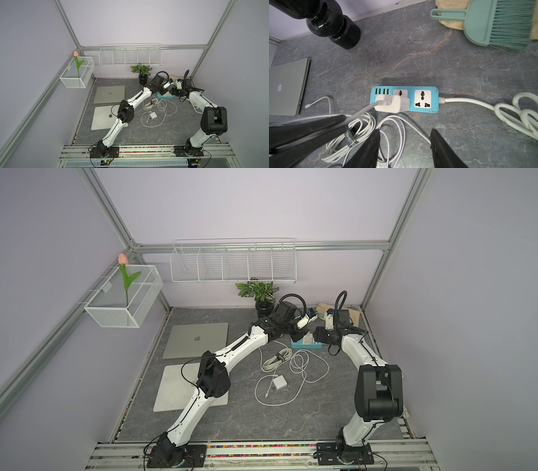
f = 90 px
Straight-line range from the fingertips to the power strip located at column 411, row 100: 10.7 cm.
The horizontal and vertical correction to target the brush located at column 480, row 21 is 16.1 cm to the right and 10.6 cm up.
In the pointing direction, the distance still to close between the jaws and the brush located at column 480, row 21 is 17.1 cm.
